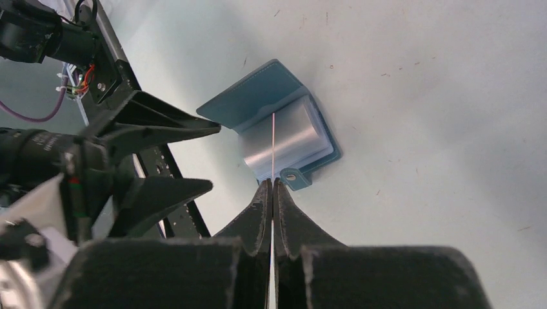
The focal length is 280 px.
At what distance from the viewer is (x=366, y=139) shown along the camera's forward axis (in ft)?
0.942

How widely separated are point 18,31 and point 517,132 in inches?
23.39

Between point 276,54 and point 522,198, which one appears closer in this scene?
point 522,198

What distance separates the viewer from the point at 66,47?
44.2cm

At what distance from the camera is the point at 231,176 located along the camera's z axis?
35.8cm

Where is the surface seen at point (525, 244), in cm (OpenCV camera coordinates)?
(20.5, 7.4, 22.7)

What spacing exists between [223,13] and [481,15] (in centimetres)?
29.9

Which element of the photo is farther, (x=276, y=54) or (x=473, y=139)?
(x=276, y=54)

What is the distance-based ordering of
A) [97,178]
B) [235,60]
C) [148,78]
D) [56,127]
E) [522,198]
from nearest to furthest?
[97,178] < [522,198] < [235,60] < [148,78] < [56,127]

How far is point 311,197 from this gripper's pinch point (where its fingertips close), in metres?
0.167

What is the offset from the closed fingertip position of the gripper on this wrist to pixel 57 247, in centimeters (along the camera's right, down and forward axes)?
(-10.7, 3.0, -1.2)

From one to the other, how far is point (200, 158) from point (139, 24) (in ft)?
0.876

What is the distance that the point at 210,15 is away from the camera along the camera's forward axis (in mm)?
392

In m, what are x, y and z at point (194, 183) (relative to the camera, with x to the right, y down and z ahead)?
(-0.086, 0.031, 0.293)

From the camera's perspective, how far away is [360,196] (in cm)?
28.6

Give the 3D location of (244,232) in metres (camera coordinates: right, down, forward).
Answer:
(-0.009, 0.022, 0.080)

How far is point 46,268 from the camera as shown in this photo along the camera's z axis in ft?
0.422

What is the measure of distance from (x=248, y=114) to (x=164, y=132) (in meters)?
0.120

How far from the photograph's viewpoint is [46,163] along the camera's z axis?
19.1cm

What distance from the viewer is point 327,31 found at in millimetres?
314

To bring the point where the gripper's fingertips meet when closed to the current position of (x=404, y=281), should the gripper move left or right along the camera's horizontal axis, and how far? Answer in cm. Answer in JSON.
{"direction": "right", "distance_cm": 1.6}

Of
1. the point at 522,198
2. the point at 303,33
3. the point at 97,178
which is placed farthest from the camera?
the point at 303,33

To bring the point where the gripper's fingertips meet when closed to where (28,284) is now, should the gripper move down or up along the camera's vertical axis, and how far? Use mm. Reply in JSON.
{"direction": "down", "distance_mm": 42}

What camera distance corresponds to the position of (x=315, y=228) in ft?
0.275

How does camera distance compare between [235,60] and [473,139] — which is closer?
[473,139]

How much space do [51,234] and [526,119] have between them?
34.6cm

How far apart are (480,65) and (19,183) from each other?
37.9 cm
